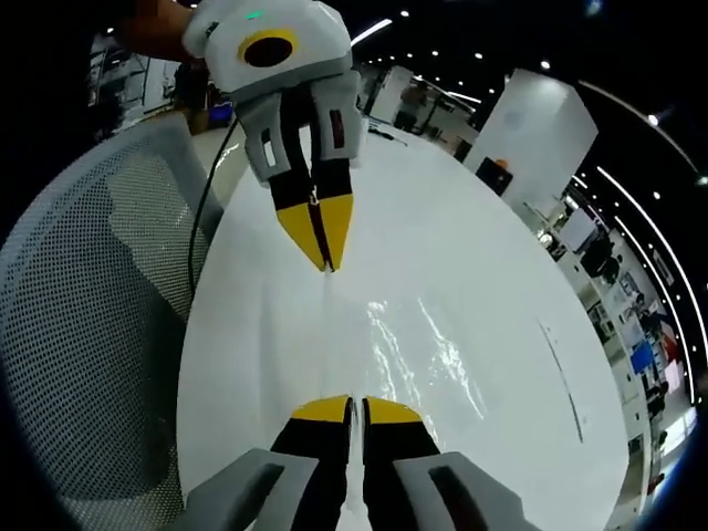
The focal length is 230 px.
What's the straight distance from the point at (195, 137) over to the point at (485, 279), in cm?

389.7

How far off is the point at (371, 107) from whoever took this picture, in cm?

417.2

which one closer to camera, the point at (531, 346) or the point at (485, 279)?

point at (531, 346)

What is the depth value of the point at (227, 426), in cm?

12.7

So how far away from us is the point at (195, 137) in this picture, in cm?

235.2

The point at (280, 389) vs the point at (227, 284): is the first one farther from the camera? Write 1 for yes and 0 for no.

0

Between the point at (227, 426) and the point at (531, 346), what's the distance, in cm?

44.3

